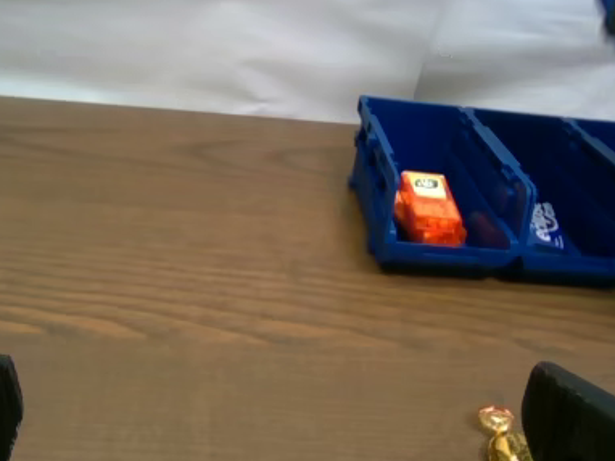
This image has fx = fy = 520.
**Question:** What vertical correction in the tool frame aligns the tool tip with the gold-wrapped candy located at 509,458 (cm)? Count down as positive.
**Answer:** +16.2

